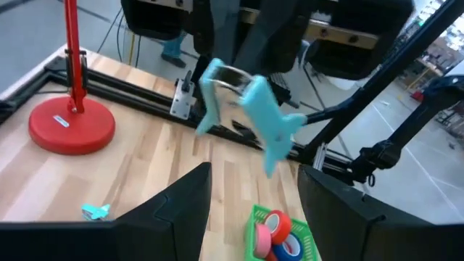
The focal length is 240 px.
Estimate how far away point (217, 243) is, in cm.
47.2
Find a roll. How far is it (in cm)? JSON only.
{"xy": [278, 221], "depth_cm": 47.1}
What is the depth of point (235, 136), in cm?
71.9
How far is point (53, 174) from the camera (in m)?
0.43
